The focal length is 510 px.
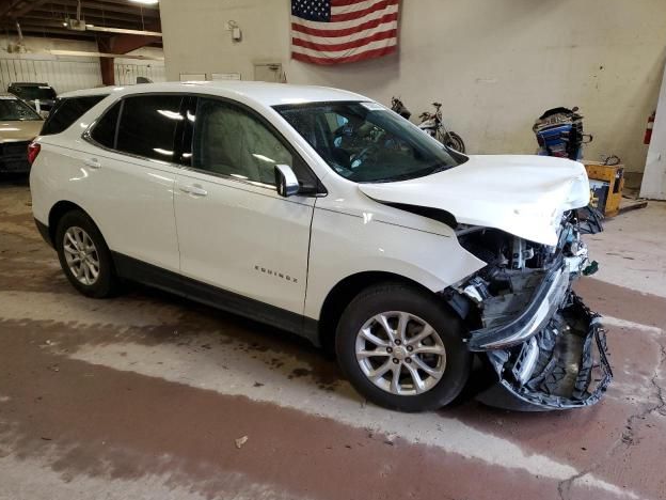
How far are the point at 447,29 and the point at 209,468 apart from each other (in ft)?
30.2

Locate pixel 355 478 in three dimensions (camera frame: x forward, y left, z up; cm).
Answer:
(229, -10, -102)

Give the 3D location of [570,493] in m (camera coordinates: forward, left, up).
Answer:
(2.20, -1.03, -1.05)

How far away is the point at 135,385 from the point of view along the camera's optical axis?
298 cm

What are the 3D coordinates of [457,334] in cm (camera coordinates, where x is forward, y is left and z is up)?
(242, -59, -40)

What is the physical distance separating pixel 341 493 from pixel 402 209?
1305 mm

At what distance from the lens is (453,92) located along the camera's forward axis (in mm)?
9756

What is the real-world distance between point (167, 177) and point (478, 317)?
2084 mm

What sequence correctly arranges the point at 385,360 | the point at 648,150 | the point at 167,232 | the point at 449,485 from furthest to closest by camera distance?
the point at 648,150 > the point at 167,232 > the point at 385,360 > the point at 449,485

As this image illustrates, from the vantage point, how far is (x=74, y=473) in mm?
2287

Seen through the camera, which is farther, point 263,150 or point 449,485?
point 263,150

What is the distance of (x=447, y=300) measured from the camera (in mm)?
2380

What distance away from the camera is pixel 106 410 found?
274 centimetres

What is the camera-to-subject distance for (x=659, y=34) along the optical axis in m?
7.82

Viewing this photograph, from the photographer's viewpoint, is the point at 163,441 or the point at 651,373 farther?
the point at 651,373

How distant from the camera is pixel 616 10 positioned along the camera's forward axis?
8031mm

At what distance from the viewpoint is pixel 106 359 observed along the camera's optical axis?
10.7 feet

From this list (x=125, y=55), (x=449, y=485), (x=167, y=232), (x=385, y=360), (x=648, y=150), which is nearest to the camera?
(x=449, y=485)

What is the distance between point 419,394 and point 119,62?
2721cm

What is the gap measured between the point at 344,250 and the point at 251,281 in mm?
712

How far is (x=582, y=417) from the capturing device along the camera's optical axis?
270 centimetres

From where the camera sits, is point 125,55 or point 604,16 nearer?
point 604,16

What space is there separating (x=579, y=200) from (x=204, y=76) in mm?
11231
